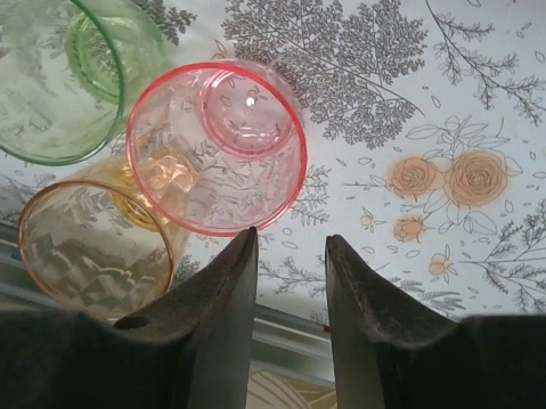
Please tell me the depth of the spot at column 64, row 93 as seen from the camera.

29.0 cm

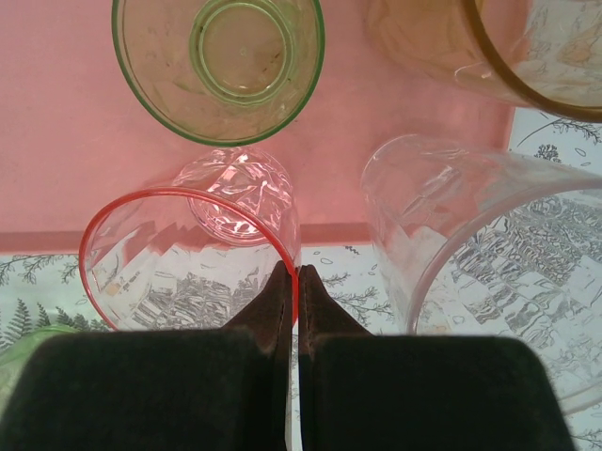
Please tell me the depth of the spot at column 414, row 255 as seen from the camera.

11.3 cm

